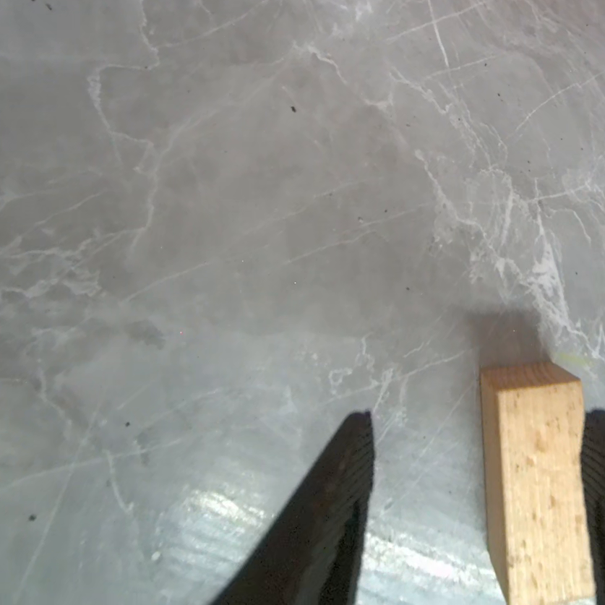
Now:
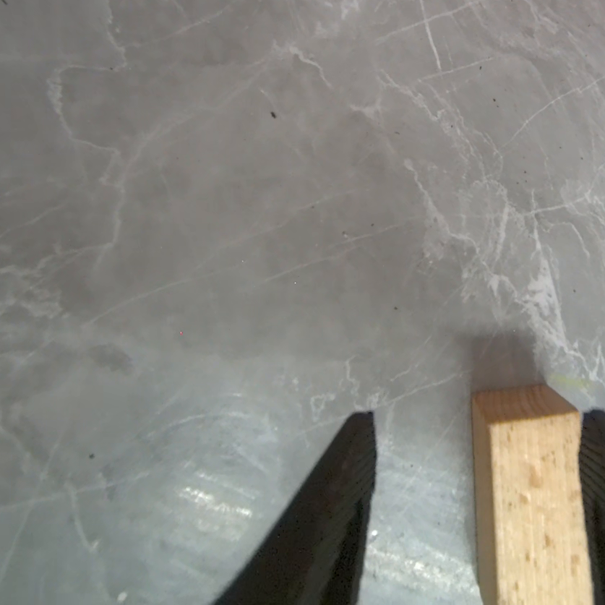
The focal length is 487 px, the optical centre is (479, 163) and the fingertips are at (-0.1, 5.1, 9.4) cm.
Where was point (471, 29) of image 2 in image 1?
[476, 29]
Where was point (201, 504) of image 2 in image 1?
[228, 470]
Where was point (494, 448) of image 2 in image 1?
[501, 414]
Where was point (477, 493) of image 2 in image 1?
[486, 463]
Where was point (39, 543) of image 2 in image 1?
[79, 504]
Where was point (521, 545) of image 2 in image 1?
[528, 505]
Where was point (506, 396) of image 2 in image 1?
[512, 370]
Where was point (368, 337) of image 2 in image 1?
[382, 316]
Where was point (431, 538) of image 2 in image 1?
[443, 506]
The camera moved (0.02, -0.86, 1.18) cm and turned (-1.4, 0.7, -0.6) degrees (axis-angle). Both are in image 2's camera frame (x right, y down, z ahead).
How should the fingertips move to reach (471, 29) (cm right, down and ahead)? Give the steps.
In image 1: (476, 29)
Lens distortion: small
Corrected for the turn = (476, 29) rotated by (1.4, -0.7, 0.6) degrees = (471, 16)
Shift in y = 16 - 29 = -13 px
Pixels from centre = 16 - 163 = -147 px
Depth = (focal length * move down - pixels from centre * move ahead) / shift = (487 * (-0.86) - (-147) * 1.18) / (-13) = (-418.82 - (-173.46)) / (-13) = -245.36 / (-13) = 18.9 cm
Right of the camera ~ -0.3 cm
Down from the camera ~ -4.8 cm
Offset = (right, down, depth) - fingertips = (-0.3, -4.8, 18.9) - (-0.1, 5.1, 9.4) = (-0.2, -9.9, 9.5) cm
Between the fingers? no
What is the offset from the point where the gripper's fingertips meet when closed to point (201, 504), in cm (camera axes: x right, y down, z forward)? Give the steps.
In image 1: (228, 470)
Lens distortion: small
Corrected for the turn = (228, 470) rotated by (1.4, -0.7, 0.6) degrees = (221, 453)
Shift in y = 453 - 504 = -51 px
Pixels from centre = 453 - 163 = 290 px
Depth = (focal length * move down - pixels from centre * move ahead) / shift = (487 * (-0.86) - 290 * 1.18) / (-51) = (-418.82 - 342.2) / (-51) = -761.02 / (-51) = 14.9 cm
Right of the camera ~ -8.5 cm
Down from the camera ~ 9.8 cm
Offset = (right, down, depth) - fingertips = (-8.5, 9.8, 14.9) - (-0.1, 5.1, 9.4) = (-8.4, 4.7, 5.5) cm
Between the fingers? no
